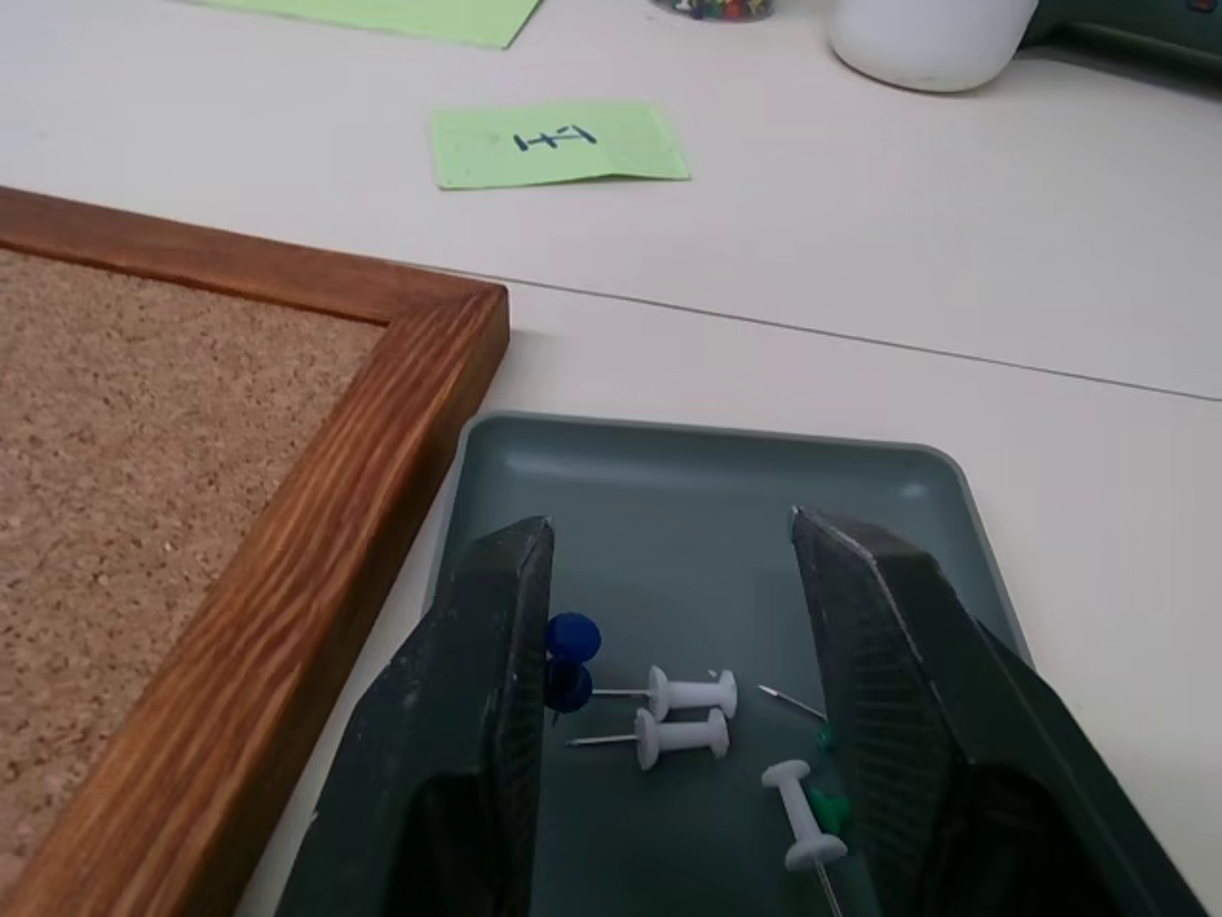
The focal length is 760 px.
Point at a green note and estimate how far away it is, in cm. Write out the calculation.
Pixel: (566, 142)
Endpoints: (433, 149), (673, 138)
Span in the image = sqrt((673 - 433)^2 + (149 - 138)^2) = 240 px
Actual span: about 7.8 cm
Distance from the camera = focal length * actual span / span in the image = 760 * 7.8 / 240 = 24.7 cm
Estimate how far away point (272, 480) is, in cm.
12.2
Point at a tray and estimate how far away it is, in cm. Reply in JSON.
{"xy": [707, 488], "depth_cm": 14.2}
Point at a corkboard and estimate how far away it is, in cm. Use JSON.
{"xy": [163, 405], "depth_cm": 13.1}
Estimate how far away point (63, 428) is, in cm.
12.5
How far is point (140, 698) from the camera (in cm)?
9.6
